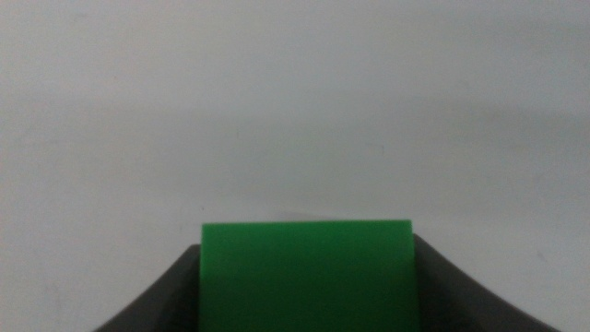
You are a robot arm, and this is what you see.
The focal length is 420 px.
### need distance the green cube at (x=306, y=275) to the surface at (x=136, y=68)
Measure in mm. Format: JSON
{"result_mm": 292}

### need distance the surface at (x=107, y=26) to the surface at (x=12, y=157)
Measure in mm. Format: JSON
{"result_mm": 134}

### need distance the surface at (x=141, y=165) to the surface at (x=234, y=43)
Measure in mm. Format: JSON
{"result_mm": 133}

